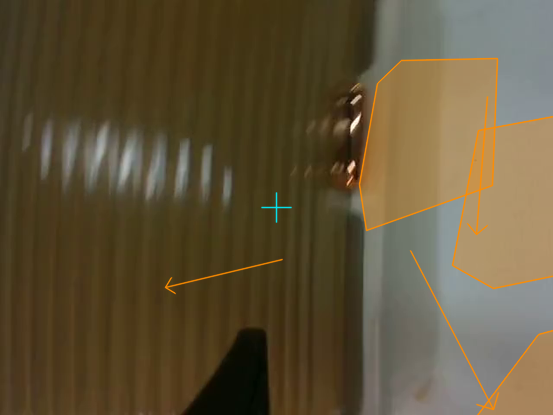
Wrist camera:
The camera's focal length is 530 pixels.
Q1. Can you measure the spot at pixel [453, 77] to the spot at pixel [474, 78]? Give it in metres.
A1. Best guess: 0.014 m.

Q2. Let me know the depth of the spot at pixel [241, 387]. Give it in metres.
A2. That's 0.116 m.

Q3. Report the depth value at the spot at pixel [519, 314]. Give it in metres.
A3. It's roughly 0.310 m from the lens.

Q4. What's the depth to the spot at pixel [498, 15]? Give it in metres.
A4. Looks like 0.324 m.

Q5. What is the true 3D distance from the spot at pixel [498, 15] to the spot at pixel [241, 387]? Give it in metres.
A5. That's roughly 0.298 m.

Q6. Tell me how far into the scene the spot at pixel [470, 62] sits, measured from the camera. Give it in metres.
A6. It's 0.333 m away.

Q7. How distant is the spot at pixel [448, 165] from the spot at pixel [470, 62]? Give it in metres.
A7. It's about 0.065 m.

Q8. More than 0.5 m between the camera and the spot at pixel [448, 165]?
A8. nope

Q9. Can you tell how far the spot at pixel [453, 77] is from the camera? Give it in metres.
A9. Roughly 0.339 m.

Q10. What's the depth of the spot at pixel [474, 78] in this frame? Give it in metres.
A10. Somewhere near 0.331 m.

